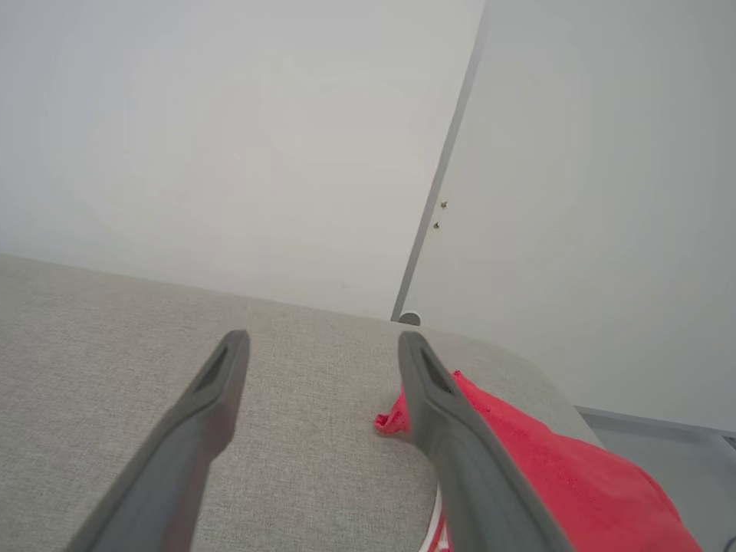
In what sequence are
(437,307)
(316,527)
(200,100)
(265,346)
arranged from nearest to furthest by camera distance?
1. (316,527)
2. (265,346)
3. (200,100)
4. (437,307)

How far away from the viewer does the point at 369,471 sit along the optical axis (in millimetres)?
266

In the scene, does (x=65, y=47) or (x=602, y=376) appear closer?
(x=65, y=47)

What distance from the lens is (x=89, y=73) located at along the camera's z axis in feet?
1.544

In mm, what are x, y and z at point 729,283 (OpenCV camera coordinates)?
(768, 15, 877)

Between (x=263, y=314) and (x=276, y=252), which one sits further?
(x=276, y=252)

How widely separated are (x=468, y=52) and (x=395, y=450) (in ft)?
1.679

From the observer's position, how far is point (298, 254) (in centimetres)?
63.8

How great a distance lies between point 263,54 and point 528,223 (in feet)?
1.851

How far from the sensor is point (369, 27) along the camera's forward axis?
50.0 cm

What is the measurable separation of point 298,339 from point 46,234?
498 mm

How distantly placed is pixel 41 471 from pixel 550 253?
0.841 meters

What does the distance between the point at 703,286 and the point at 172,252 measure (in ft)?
3.535

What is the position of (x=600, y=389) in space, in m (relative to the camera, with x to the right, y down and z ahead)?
(0.558, 0.274, 0.982)

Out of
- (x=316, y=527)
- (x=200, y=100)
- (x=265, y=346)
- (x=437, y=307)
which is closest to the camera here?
(x=316, y=527)

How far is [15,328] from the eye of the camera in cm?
28.8

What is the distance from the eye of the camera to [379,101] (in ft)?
1.804

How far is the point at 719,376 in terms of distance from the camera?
37.45 inches

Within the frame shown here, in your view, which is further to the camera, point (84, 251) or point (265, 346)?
point (84, 251)

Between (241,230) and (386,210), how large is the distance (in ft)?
0.789

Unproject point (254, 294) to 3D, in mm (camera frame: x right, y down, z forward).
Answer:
(-202, 34, 655)

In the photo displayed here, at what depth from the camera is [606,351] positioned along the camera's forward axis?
93.5 cm

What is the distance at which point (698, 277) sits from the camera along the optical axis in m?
0.870
